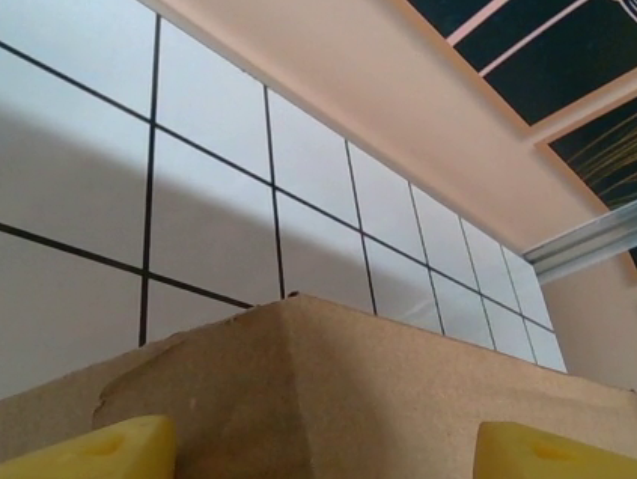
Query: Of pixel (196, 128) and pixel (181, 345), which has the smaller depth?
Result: pixel (181, 345)
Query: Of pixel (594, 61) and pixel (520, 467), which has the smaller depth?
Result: pixel (520, 467)
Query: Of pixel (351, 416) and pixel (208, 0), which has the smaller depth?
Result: pixel (351, 416)
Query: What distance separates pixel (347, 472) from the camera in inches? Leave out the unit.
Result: 4
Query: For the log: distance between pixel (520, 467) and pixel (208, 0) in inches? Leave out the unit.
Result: 17
